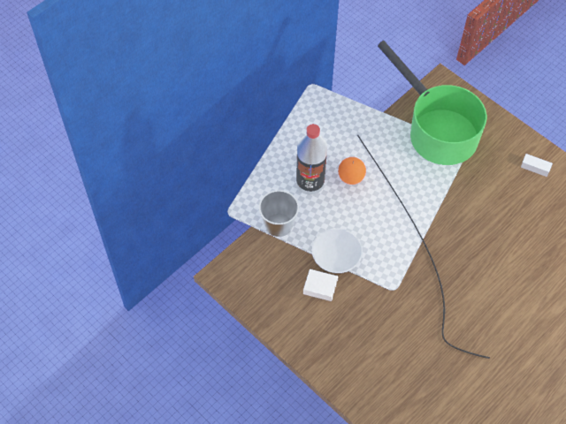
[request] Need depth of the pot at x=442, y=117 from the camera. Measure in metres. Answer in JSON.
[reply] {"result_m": 2.31}
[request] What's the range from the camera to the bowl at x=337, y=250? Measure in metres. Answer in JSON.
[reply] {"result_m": 2.12}
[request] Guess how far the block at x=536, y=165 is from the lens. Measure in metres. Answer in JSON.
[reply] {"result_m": 2.22}
